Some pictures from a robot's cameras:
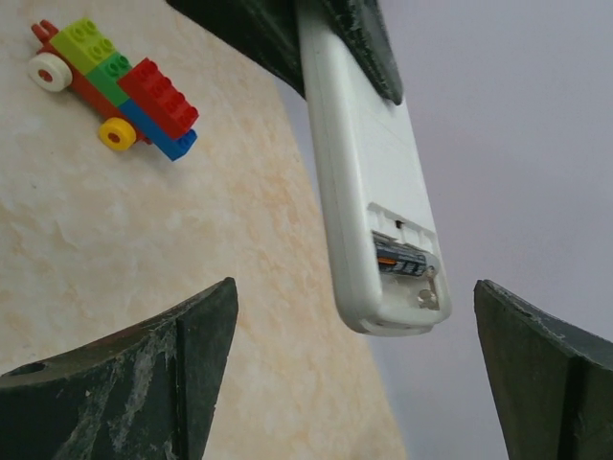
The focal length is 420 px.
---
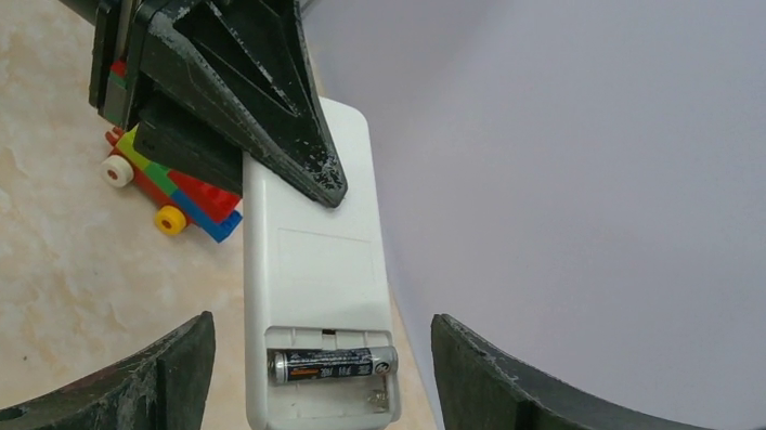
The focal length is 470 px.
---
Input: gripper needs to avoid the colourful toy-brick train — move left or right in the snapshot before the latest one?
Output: Right.
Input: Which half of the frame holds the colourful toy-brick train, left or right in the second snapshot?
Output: Left.
